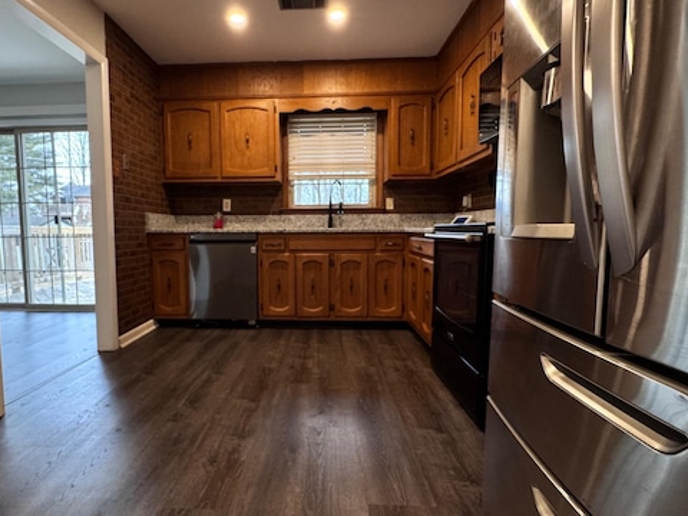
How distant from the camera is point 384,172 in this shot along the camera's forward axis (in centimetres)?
379

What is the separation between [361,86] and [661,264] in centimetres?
341

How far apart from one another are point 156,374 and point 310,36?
2746mm

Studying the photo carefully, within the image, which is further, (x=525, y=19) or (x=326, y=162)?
(x=326, y=162)

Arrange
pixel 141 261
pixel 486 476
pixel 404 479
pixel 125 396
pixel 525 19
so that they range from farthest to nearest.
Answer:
1. pixel 141 261
2. pixel 125 396
3. pixel 404 479
4. pixel 486 476
5. pixel 525 19

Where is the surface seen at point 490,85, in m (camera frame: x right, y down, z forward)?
(0.83, -1.00, 2.31)

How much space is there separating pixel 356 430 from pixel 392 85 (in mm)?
3000

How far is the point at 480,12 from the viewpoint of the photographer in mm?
2530

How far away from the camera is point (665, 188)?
52 cm

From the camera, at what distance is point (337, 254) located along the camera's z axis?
3376 mm

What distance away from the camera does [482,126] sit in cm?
241

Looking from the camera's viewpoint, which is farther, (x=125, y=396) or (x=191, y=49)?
(x=191, y=49)

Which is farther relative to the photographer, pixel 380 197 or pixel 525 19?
pixel 380 197

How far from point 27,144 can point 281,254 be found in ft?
10.3

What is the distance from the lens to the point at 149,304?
3.23 meters

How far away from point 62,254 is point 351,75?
3.62 metres

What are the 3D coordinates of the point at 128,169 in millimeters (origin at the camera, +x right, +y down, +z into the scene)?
(-1720, -701, 2873)

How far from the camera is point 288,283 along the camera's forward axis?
11.1 feet

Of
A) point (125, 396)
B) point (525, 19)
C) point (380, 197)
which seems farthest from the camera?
point (380, 197)

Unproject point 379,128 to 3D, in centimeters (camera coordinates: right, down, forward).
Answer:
(33, -128, 385)

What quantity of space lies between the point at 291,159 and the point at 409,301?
1829 mm

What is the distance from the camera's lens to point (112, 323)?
2628 millimetres

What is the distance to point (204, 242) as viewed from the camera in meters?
3.30
